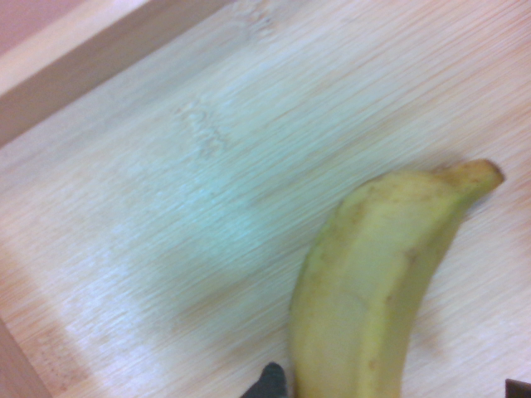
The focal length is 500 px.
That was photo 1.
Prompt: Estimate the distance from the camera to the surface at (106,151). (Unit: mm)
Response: The depth is 144 mm.

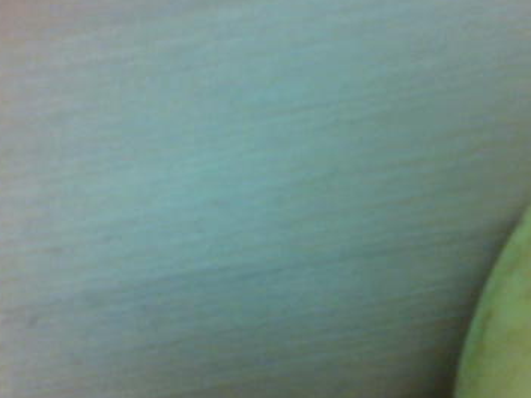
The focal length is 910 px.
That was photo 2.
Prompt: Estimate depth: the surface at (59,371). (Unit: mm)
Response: The camera is 169 mm from the surface at (59,371).

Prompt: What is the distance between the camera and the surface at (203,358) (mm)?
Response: 168 mm, roughly.

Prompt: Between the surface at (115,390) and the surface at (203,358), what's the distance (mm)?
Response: Roughly 17 mm in a straight line.

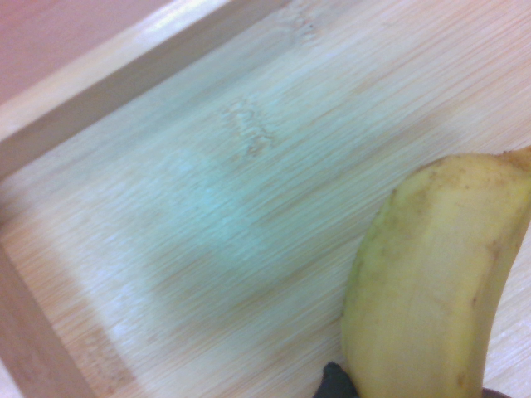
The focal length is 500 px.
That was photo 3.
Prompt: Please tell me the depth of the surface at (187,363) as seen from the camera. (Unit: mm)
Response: Maybe 154 mm.

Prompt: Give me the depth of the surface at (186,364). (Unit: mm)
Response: About 154 mm.

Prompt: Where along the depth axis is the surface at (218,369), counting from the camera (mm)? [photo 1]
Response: Roughly 148 mm from the viewpoint.

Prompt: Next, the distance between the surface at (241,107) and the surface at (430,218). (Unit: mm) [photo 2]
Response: Roughly 40 mm.

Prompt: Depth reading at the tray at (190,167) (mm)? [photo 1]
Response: Depth: 144 mm.

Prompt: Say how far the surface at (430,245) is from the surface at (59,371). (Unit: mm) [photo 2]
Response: Approximately 72 mm.

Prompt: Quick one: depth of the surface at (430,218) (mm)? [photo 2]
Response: Depth: 166 mm.

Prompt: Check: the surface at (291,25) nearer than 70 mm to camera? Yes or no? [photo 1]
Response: no

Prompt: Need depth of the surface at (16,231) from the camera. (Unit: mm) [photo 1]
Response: Roughly 146 mm.

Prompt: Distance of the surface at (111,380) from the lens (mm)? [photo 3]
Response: Around 152 mm.

